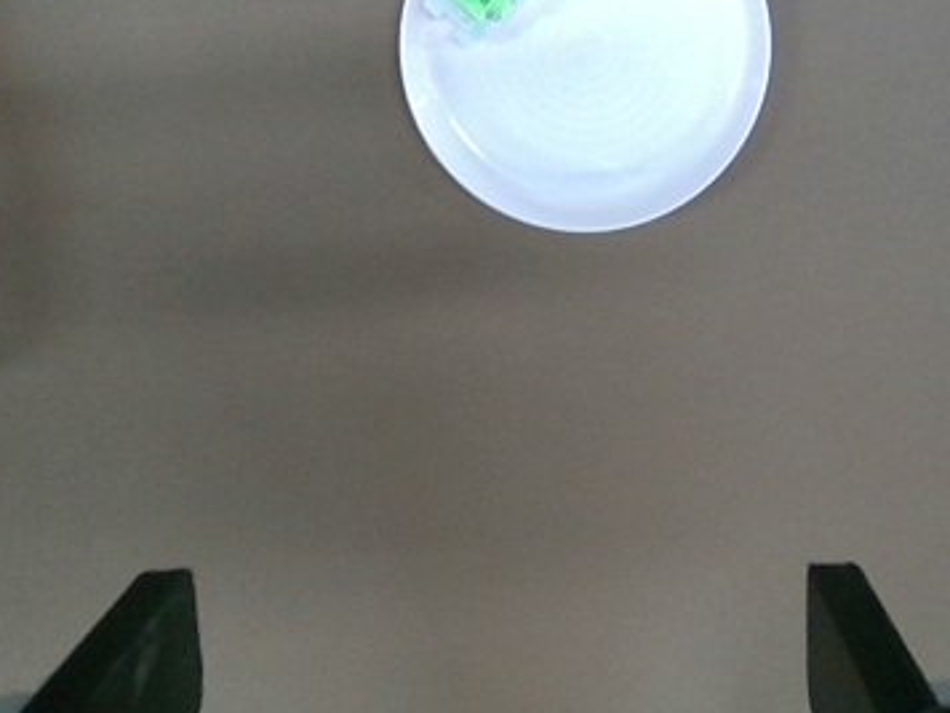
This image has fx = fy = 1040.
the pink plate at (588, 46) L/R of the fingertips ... Right
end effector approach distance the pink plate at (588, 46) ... 378mm
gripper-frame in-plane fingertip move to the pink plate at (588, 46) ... Right: 23mm / up: 100mm
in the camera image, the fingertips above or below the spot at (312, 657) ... Above
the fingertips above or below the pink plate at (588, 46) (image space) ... Below
